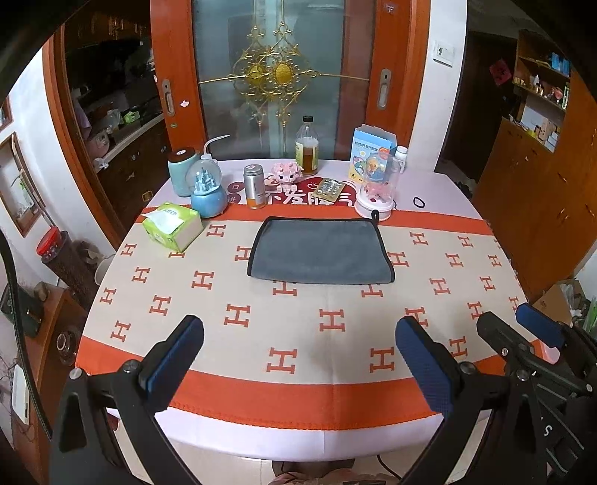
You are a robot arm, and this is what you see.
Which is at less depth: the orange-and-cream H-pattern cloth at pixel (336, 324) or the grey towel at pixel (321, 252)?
The orange-and-cream H-pattern cloth.

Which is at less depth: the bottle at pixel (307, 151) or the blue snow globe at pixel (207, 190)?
The blue snow globe.

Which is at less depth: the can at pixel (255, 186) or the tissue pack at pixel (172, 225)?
The tissue pack.

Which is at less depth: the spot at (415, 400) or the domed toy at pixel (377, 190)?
The spot at (415, 400).

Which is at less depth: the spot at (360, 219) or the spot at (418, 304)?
The spot at (418, 304).

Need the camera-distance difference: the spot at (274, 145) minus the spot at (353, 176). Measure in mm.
132 mm.

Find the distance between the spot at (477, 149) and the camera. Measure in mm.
2038 mm.

